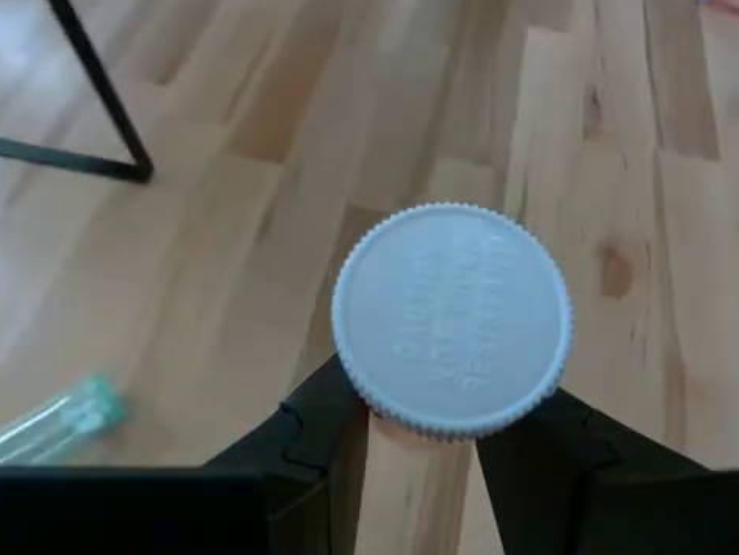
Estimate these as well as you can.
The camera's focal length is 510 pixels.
Can you estimate how far the white cap at <452, 321> is from the point at <425, 279>?

Close to 0.7 centimeters.

Is the point at <542, 419> further away from the camera than the point at <147, 172>? Write 1 for yes and 0 for no.

0

I want to know how far the point at <485, 424> is from the camera.

Approximately 6.5 centimeters.

